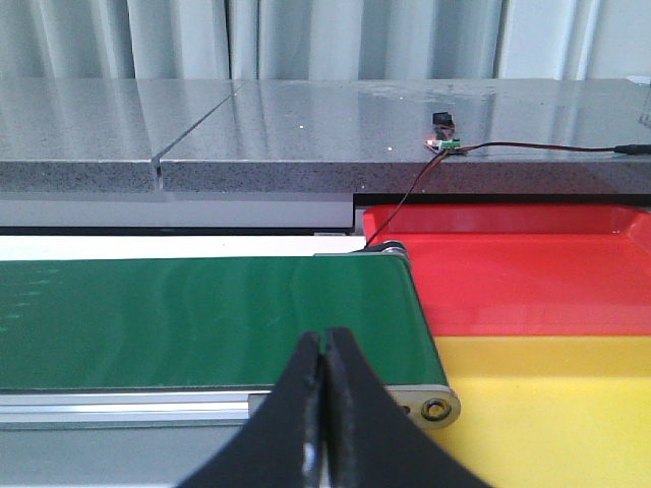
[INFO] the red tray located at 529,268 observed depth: 52.3 cm
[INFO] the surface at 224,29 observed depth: 118.4 cm
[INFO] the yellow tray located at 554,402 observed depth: 34.8 cm
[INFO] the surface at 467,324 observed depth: 43.4 cm
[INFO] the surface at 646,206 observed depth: 58.3 cm
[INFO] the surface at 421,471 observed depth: 6.3 cm
